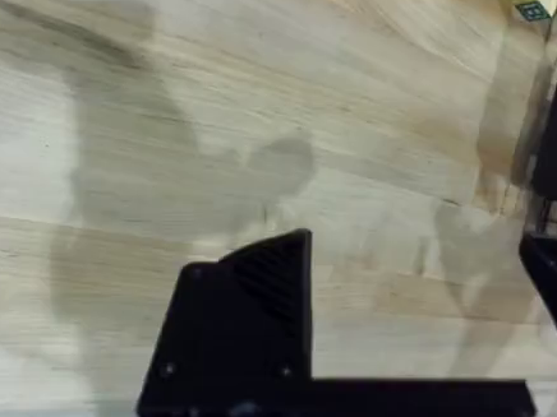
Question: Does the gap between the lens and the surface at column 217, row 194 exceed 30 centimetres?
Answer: yep

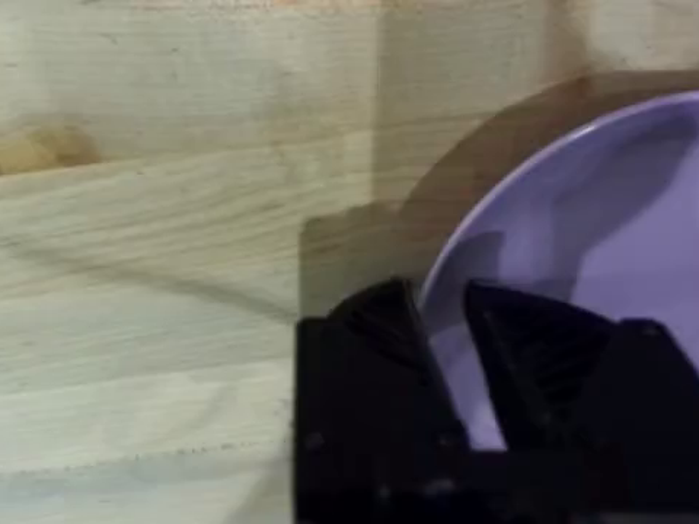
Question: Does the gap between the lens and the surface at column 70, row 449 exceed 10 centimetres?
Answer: yep

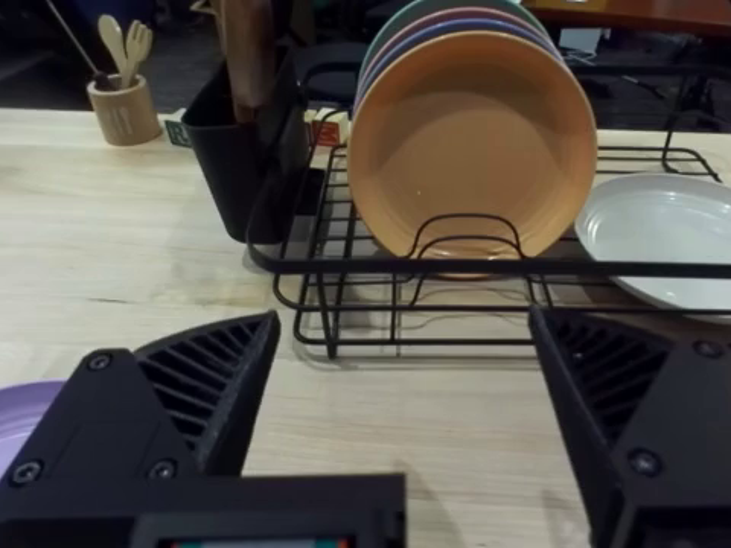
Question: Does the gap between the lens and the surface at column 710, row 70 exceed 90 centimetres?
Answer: nope

